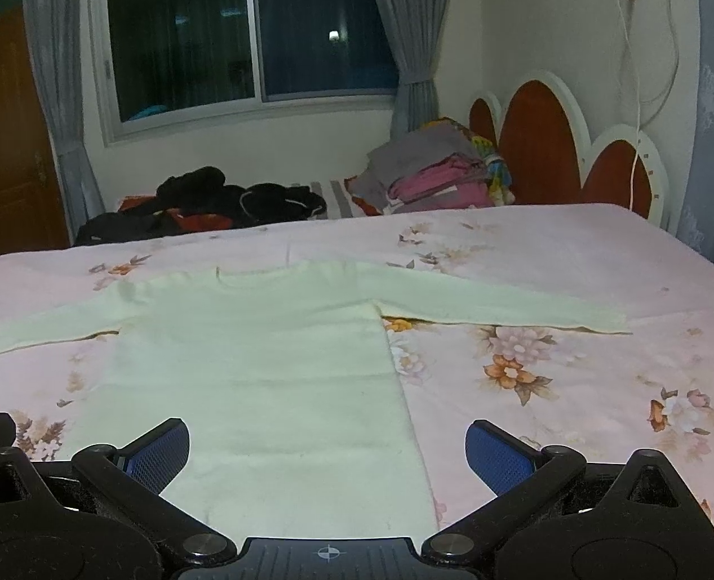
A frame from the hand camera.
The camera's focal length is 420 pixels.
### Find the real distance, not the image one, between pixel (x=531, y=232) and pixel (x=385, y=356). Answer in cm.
About 52.0 cm

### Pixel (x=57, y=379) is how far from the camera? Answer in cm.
About 46.0 cm

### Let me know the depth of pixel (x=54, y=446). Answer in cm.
About 36.0 cm

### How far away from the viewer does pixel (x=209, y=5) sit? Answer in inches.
About 70.2 in

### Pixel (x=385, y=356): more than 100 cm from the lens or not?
No

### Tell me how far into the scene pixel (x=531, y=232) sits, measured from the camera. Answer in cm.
About 84.4 cm

